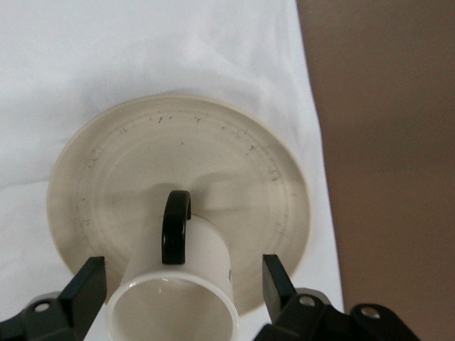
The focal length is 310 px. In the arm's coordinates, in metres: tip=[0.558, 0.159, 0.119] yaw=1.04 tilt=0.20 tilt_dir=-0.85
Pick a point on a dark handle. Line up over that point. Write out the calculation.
Dark handle: pixel (178, 206)
Going straight down, the gripper lands at: (198, 181)
Offset right in the image ≈ -0.011 m
Offset up in the image ≈ 0.001 m
Image right, in the arm's axes = (cos(yaw), sin(yaw)) = (cos(1.04), sin(1.04)) = (0.506, 0.862)
Image up, in the arm's axes = (-sin(yaw), cos(yaw)) = (-0.862, 0.506)
Move = offset right × image right + offset up × image up = -0.011 × (0.506, 0.862) + 0.001 × (-0.862, 0.506) = (-0.006, -0.009) m
New position = tip + move = (0.558, 0.159) + (-0.006, -0.009) = (0.552, 0.150) m
Length of the move = √((-0.006)² + (-0.009)²) = 0.011 m
Lined up before the move (within 0.02 m)? 0.011 < 0.02, so yes
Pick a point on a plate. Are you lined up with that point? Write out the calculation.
Plate: pixel (150, 147)
Going straight down, the gripper lands at: (198, 181)
Offset right in the image ≈ -0.042 m
Offset up in the image ≈ 0.031 m
Image right, in the arm's axes = (cos(yaw), sin(yaw)) = (cos(1.04), sin(1.04)) = (0.506, 0.862)
Image up, in the arm's axes = (-sin(yaw), cos(yaw)) = (-0.862, 0.506)
Move = offset right × image right + offset up × image up = -0.042 × (0.506, 0.862) + 0.031 × (-0.862, 0.506) = (-0.048, -0.021) m
New position = tip + move = (0.558, 0.159) + (-0.048, -0.021) = (0.510, 0.138) m
Length of the move = √((-0.048)² + (-0.021)²) = 0.052 m
Lined up (within 0.02 m)? 0.052 ≥ 0.02, so no
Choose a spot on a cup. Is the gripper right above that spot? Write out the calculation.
Cup: pixel (173, 295)
Going straight down, the gripper lands at: (198, 181)
Offset right in the image ≈ -0.025 m
Offset up in the image ≈ -0.115 m
Image right, in the arm's axes = (cos(yaw), sin(yaw)) = (cos(1.04), sin(1.04)) = (0.506, 0.862)
Image up, in the arm's axes = (-sin(yaw), cos(yaw)) = (-0.862, 0.506)
Move = offset right × image right + offset up × image up = -0.025 × (0.506, 0.862) + (-0.115) × (-0.862, 0.506) = (0.086, -0.080) m
New position = tip + move = (0.558, 0.159) + (0.086, -0.080) = (0.644, 0.079) m
Length of the move = √(0.086² + (-0.080)²) = 0.117 m
Lined up (within 0.02 m)? 0.117 ≥ 0.02, so no
